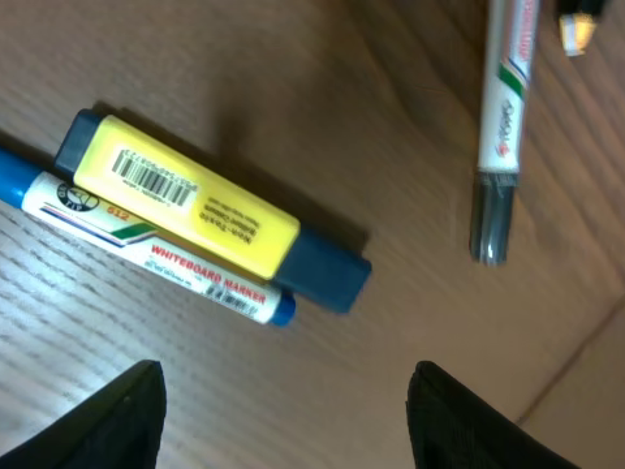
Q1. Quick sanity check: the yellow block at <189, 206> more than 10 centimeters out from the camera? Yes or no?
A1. Yes

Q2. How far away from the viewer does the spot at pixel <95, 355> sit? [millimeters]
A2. About 160 millimeters.

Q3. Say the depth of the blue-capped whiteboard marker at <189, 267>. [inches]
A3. About 6 inches from the camera.

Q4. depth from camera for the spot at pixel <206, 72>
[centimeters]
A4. Depth: 15 centimeters.

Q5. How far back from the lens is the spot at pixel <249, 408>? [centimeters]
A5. Close to 18 centimeters.

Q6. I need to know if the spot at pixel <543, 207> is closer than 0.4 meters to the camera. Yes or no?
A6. Yes

